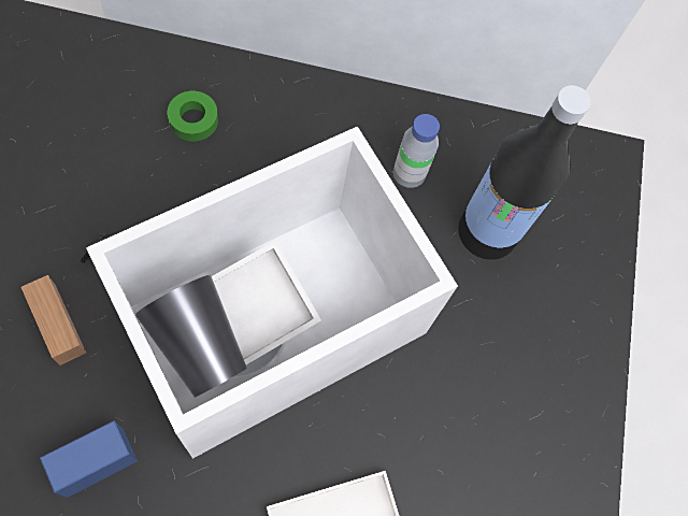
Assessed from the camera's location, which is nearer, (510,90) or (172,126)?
(172,126)

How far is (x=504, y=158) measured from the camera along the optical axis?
810 millimetres

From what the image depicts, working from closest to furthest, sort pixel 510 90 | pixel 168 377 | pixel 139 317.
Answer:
pixel 139 317
pixel 168 377
pixel 510 90

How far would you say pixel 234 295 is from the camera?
841 millimetres

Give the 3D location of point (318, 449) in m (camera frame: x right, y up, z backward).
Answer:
(-0.028, -0.212, -0.878)

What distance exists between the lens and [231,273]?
2.762ft

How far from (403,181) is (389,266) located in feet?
0.46

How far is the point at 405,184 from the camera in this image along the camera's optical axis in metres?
1.00

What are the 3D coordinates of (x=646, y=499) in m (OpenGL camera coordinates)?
(0.622, -0.496, -1.636)

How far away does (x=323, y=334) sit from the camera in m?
0.92

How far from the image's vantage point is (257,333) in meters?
0.84

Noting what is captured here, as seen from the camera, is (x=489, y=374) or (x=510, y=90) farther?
(x=510, y=90)

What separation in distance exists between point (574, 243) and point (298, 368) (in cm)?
44.0

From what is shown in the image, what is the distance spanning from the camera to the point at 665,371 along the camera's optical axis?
1740mm

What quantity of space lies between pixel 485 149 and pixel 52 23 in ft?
1.95

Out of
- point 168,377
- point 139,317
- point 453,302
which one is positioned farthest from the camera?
point 453,302

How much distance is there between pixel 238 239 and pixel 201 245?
5.2 cm

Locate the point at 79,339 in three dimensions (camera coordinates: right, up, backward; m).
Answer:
(-0.295, -0.090, -0.886)

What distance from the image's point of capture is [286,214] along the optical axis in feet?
3.00

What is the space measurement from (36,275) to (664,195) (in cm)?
150.1

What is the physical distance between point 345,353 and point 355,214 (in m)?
0.21

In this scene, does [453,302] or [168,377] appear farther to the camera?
[453,302]

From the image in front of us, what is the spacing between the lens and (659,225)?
1871 mm
